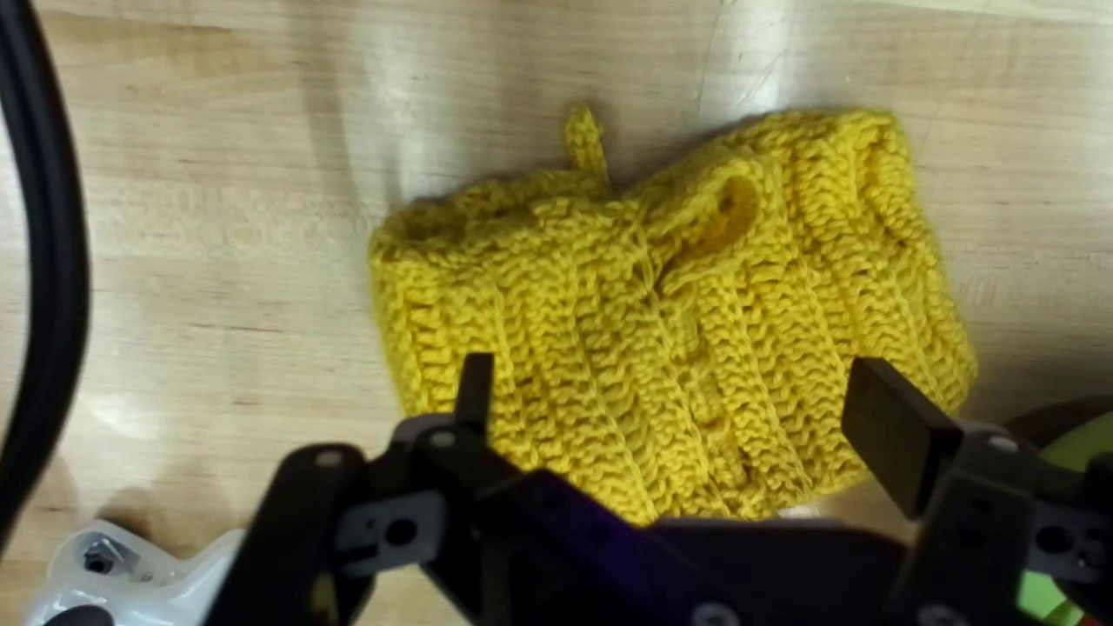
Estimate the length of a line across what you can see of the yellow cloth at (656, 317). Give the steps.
Actual span ≈ 18.8 cm
Edges: (400, 397), (930, 232)
Span in pixels = sqrt((930 - 400)^2 + (397 - 232)^2) = 555 px
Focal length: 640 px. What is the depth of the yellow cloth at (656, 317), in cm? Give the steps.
Depth = focal length * actual span / span in pixels = 640 * 18.8 / 555 = 21.7 cm
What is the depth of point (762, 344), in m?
0.23
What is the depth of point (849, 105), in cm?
22.7
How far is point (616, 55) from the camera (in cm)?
21.9
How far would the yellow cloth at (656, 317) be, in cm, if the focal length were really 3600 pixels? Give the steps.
Depth = focal length * actual span / span in pixels = 3600 * 18.8 / 555 = 121.9 cm
